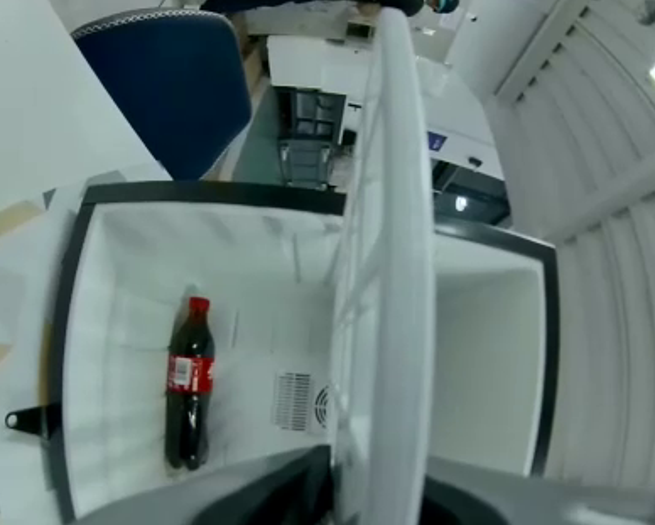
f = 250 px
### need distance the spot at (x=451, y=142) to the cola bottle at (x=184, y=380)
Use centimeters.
451.8 cm

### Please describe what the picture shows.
The picture shows a wrist-mounted or hand-held view into an open white container with a dark rim, in which a bottle of dark liquid with a red cap and red label lies, with a blue chair and office-like surroundings beyond it.

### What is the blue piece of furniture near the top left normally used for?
Sitting on

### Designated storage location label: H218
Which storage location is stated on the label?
The stated storage location is H218.

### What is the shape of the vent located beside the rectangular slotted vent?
Round

